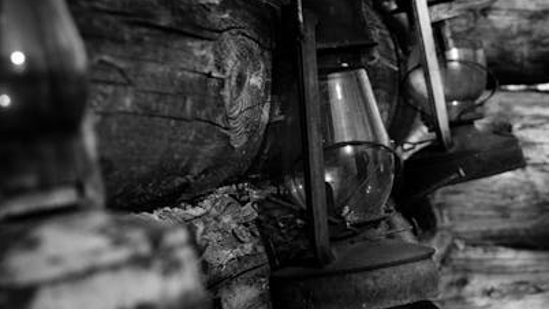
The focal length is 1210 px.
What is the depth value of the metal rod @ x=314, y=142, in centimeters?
109.8cm
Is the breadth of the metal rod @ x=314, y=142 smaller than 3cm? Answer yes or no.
yes
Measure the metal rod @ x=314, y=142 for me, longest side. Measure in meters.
0.228m
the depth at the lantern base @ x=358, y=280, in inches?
43.7in
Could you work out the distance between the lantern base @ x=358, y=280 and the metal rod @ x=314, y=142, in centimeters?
13.3cm
